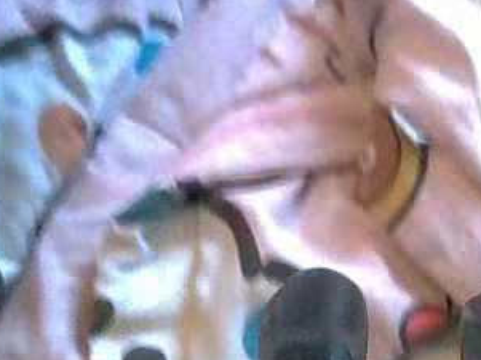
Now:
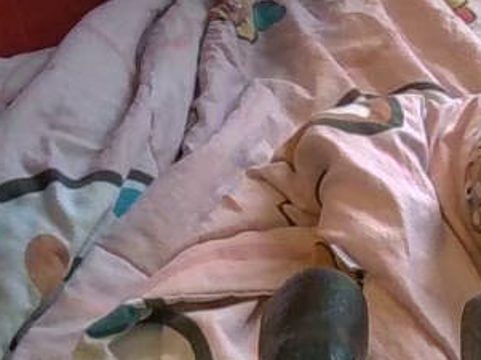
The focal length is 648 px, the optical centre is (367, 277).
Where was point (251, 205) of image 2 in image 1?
[294, 58]
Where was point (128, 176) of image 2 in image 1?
[148, 25]
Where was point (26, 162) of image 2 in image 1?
[25, 11]
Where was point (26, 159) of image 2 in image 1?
[24, 6]
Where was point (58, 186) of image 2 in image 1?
[65, 40]
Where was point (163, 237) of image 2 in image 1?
[194, 101]
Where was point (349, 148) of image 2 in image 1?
out of view
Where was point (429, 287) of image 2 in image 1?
out of view
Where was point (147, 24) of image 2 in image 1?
out of view
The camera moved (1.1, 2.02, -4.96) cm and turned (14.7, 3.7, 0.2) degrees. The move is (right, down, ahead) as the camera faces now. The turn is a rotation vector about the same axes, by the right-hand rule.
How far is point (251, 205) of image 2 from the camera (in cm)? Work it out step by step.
Match in image 1: (294, 58)
Lens distortion: small
With the camera's turn undone = (294, 58) rotated by (-14.7, -3.7, -0.2) degrees = (255, 231)
Parallax in y = 231 - 205 = 26 px
Pixels from centre = 231 - 277 = -46 px
Depth = (focal length * move down - pixels from centre * move ahead) / parallax = (648 * 2.02 - (-46) * (-4.96)) / 26 = (1308.96 - 228.16) / 26 = 1080.8 / 26 = 41.6 cm
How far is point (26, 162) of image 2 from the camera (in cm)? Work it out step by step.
Match in image 1: (25, 11)
Lens distortion: too large to triangulate
Depth by eye ~ 37.8 cm
